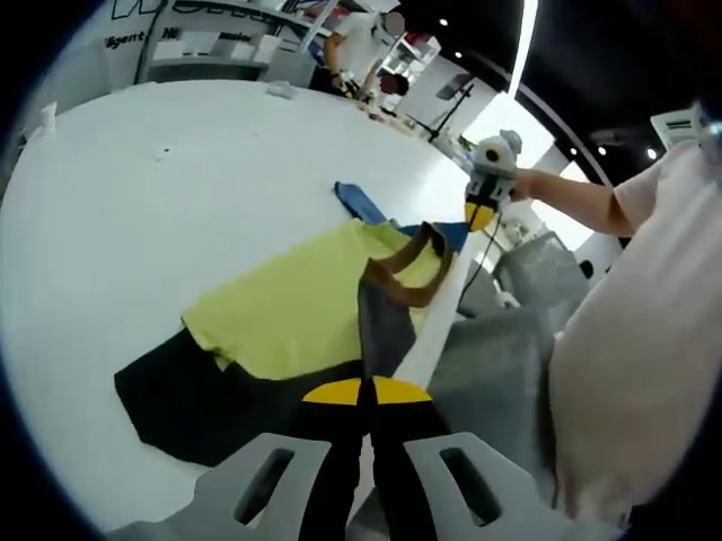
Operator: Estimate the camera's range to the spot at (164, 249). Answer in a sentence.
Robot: The distance from the camera to the spot at (164, 249) is 8.1 inches.
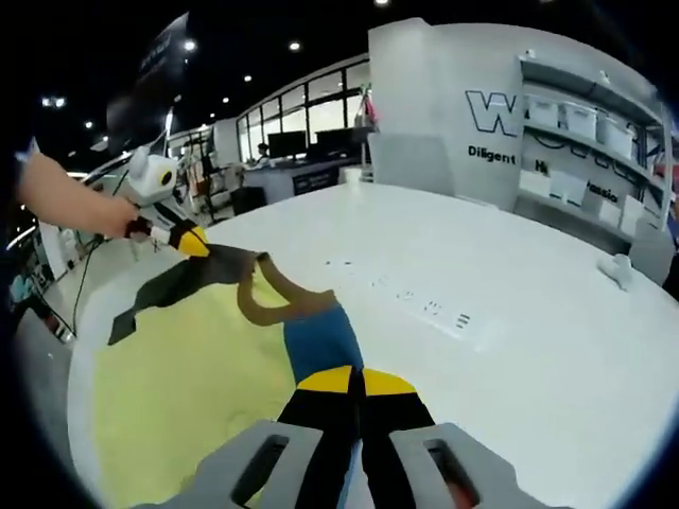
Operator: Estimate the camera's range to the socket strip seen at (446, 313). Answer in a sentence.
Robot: The distance from the camera to the socket strip seen at (446, 313) is 10.0 inches.
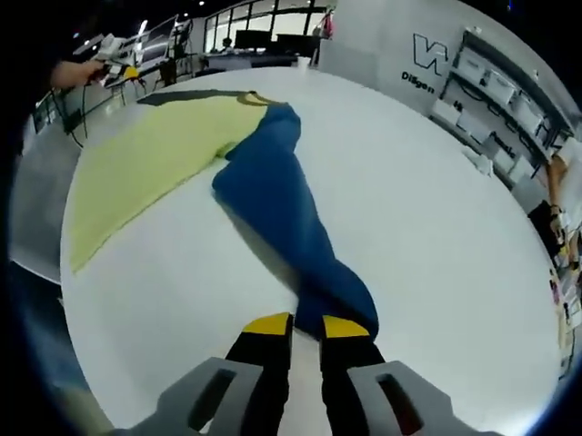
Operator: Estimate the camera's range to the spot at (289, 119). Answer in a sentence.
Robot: The distance from the camera to the spot at (289, 119) is 11.2 inches.
